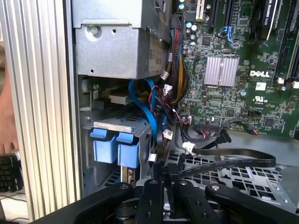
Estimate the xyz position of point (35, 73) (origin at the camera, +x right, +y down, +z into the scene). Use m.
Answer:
(-0.246, -0.087, 0.395)

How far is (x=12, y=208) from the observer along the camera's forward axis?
66.0 cm

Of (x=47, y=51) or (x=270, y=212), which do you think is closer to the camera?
(x=270, y=212)

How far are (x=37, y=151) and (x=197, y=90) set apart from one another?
0.407 m

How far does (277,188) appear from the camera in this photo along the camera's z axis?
25.7 cm

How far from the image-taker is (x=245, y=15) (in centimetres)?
25.4

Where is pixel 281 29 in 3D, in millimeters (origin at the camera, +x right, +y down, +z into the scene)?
(178, -114, 246)

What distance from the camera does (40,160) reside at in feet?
1.481

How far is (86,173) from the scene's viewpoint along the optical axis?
9.22 inches

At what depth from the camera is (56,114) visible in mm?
403

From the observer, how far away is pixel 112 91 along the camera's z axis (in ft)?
0.828

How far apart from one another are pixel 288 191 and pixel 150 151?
192mm

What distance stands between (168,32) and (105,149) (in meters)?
0.178

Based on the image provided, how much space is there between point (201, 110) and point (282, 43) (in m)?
0.142

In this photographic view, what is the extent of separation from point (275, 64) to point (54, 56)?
391mm

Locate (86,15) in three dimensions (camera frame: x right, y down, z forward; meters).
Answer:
(-0.057, -0.088, 0.164)

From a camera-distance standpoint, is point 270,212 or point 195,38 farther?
point 195,38

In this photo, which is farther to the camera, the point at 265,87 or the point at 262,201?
the point at 265,87

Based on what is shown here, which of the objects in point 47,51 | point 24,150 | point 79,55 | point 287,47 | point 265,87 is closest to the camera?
point 79,55

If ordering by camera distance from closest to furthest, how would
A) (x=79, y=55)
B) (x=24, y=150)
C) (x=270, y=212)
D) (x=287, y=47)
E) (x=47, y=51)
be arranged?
(x=270, y=212) < (x=79, y=55) < (x=287, y=47) < (x=47, y=51) < (x=24, y=150)

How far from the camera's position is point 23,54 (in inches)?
15.33

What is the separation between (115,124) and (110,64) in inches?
2.49

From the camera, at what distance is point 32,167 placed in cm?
46.7
